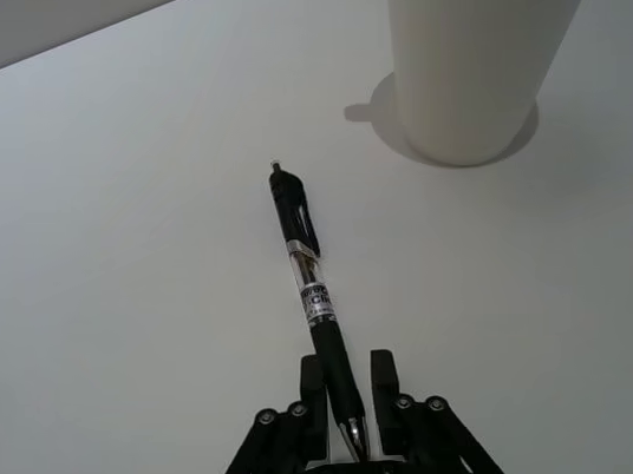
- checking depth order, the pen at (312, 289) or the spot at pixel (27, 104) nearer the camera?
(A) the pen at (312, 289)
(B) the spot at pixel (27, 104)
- A
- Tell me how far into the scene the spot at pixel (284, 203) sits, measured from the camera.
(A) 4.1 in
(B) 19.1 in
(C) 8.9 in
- C
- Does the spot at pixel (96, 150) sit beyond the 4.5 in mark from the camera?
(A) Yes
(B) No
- A
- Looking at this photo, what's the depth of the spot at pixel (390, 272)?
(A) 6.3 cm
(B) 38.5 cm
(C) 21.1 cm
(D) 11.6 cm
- C
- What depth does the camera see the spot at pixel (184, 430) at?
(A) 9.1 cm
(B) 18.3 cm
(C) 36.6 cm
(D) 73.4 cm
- B
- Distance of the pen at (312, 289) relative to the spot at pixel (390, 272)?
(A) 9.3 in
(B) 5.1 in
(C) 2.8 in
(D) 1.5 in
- D
